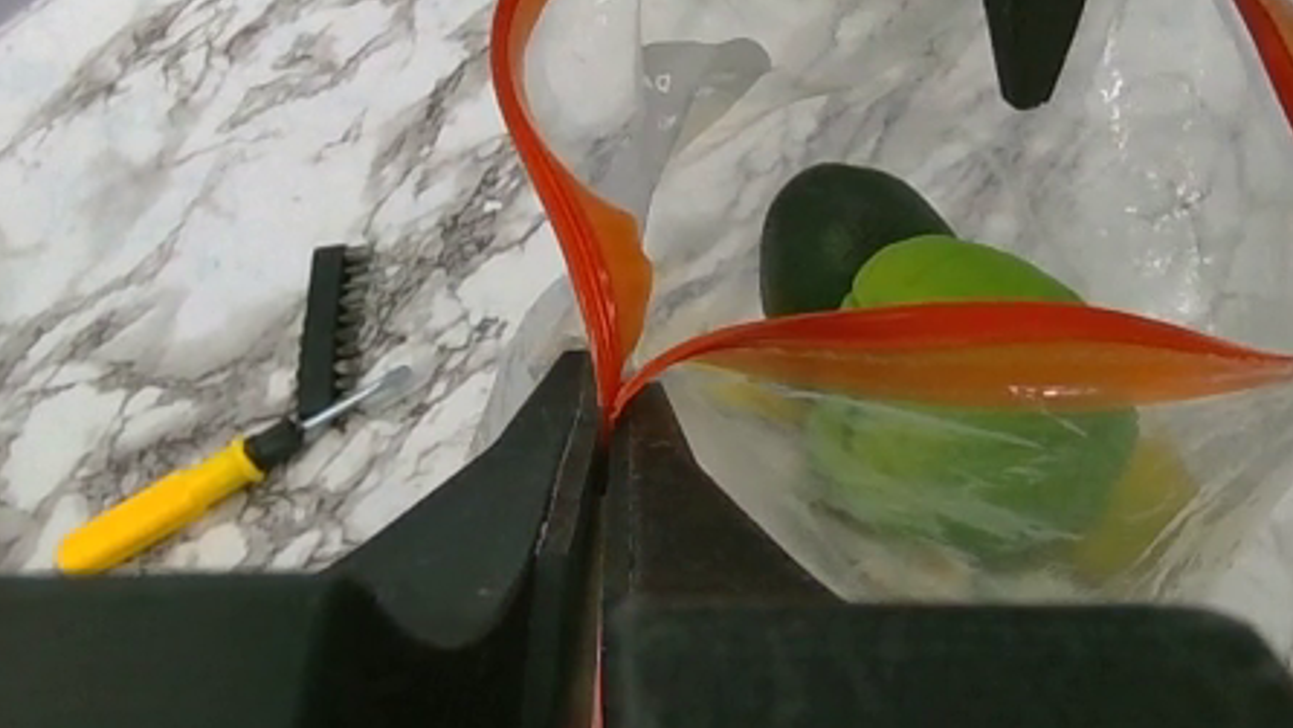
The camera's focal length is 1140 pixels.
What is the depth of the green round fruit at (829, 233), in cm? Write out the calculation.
True size ≈ 4.5 cm
Opposite edges: (760, 277), (905, 186)
Apparent size = √((905 − 760)² + (277 − 186)²) = 171 px
Distance = focal length × true size / apparent size = 1140 × 4.5 / 171 = 30.0 cm
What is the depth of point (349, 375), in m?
0.451
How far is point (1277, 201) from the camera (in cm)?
41.0
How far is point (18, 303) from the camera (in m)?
0.507
